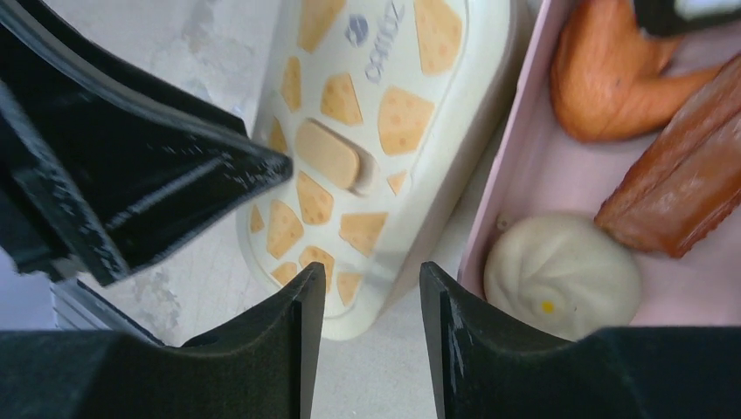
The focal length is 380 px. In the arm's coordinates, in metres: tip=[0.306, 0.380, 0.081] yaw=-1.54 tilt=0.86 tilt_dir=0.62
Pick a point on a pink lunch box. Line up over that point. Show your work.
Pink lunch box: pixel (532, 188)
Where the gripper would land: (383, 276)
Offset right in the picture ≈ 0.047 m
Offset up in the picture ≈ 0.035 m
Picture right, in the arm's axes = (cos(yaw), sin(yaw)) = (cos(-1.54), sin(-1.54)) = (0.031, -1.000)
Picture up, in the arm's axes = (-sin(yaw), cos(yaw)) = (1.000, 0.031)
Move = offset right × picture right + offset up × picture up = 0.047 × (0.031, -1.000) + 0.035 × (1.000, 0.031) = (0.036, -0.046) m
New position = tip + move = (0.306, 0.380) + (0.036, -0.046) = (0.342, 0.334) m
Distance to move = √(0.036² + (-0.046)²) = 0.058 m
Already lined up (within 0.02 m)? 0.058 ≥ 0.02, so no
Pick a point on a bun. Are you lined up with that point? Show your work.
Bun: pixel (560, 275)
Where the gripper would land: (383, 276)
Offset right in the picture ≈ 0.064 m
Offset up in the picture ≈ 0.006 m
Picture right, in the arm's axes = (cos(yaw), sin(yaw)) = (cos(-1.54), sin(-1.54)) = (0.031, -1.000)
Picture up, in the arm's axes = (-sin(yaw), cos(yaw)) = (1.000, 0.031)
Move = offset right × picture right + offset up × picture up = 0.064 × (0.031, -1.000) + 0.006 × (1.000, 0.031) = (0.008, -0.064) m
New position = tip + move = (0.306, 0.380) + (0.008, -0.064) = (0.314, 0.316) m
Distance to move = √(0.008² + (-0.064)²) = 0.064 m
Lined up (within 0.02 m)? 0.064 ≥ 0.02, so no
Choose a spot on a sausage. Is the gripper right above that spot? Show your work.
Sausage: pixel (682, 188)
Where the gripper would land: (383, 276)
Offset right in the picture ≈ 0.096 m
Offset up in the picture ≈ 0.037 m
Picture right, in the arm's axes = (cos(yaw), sin(yaw)) = (cos(-1.54), sin(-1.54)) = (0.031, -1.000)
Picture up, in the arm's axes = (-sin(yaw), cos(yaw)) = (1.000, 0.031)
Move = offset right × picture right + offset up × picture up = 0.096 × (0.031, -1.000) + 0.037 × (1.000, 0.031) = (0.040, -0.095) m
New position = tip + move = (0.306, 0.380) + (0.040, -0.095) = (0.346, 0.285) m
Distance to move = √(0.040² + (-0.095)²) = 0.103 m
Lined up (within 0.02 m)? 0.103 ≥ 0.02, so no
